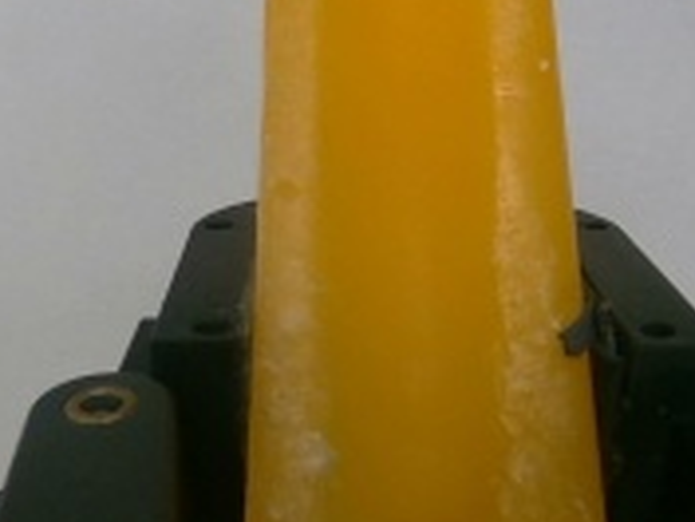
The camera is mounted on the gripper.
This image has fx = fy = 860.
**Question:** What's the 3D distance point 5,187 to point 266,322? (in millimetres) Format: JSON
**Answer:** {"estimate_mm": 166}

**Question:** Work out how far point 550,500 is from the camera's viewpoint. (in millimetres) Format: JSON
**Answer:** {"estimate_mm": 74}

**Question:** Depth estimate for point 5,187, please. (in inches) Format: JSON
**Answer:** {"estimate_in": 8.8}

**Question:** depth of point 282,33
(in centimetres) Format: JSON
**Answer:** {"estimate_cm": 9.3}

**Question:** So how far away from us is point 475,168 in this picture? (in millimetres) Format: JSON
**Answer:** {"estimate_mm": 87}

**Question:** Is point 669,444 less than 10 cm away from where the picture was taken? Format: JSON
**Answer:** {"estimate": true}

